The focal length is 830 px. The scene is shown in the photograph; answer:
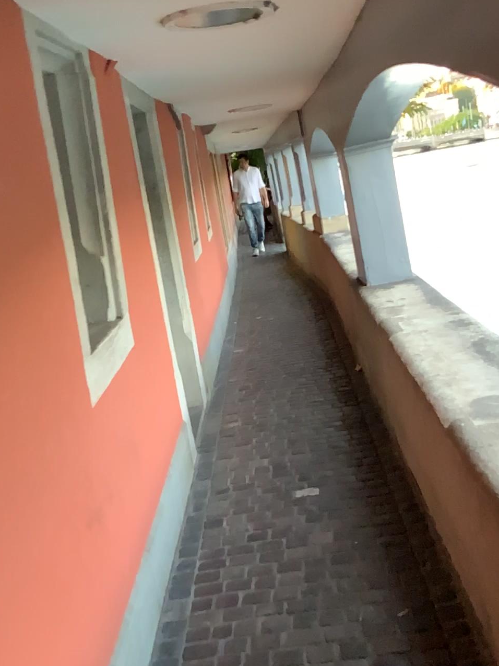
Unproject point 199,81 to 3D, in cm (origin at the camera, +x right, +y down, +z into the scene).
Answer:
(-26, -130, 426)

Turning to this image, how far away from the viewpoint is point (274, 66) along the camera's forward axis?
12.8 feet

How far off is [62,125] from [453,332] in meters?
1.75

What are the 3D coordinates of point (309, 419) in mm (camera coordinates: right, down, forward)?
(337, 483, 4705)

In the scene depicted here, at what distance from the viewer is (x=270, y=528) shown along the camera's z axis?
3.39 m

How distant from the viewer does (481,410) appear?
8.02 ft

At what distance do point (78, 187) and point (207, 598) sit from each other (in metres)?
1.49

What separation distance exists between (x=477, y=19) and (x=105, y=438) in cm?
171

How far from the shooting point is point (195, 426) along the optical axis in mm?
4848

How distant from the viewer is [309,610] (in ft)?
8.89

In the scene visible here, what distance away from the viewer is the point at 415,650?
94.8 inches

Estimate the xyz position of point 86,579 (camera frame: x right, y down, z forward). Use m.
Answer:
(-0.42, 0.63, 2.16)

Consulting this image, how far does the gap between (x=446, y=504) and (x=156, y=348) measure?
5.31 feet

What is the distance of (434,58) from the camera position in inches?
76.1

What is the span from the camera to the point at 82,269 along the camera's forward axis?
291cm

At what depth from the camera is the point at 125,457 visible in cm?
289
